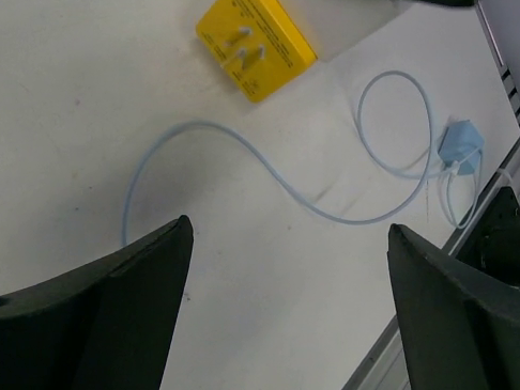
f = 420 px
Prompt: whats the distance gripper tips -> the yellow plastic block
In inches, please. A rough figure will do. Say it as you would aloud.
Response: Five inches

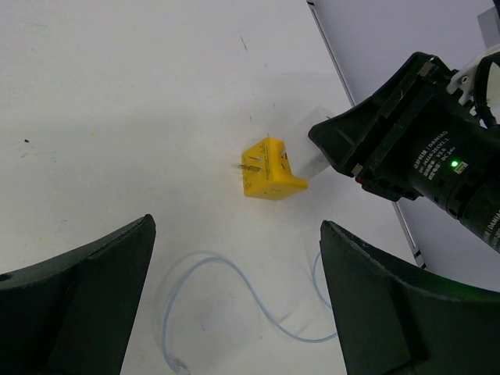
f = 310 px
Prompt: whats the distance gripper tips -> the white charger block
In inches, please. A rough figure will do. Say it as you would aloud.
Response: Eight inches

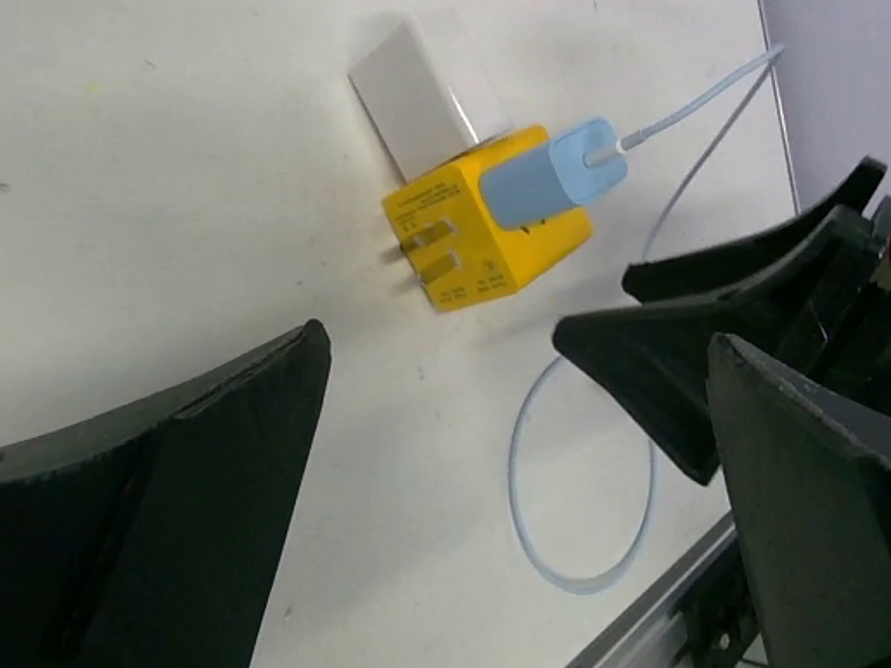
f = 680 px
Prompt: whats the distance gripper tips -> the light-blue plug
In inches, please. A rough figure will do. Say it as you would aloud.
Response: Five inches

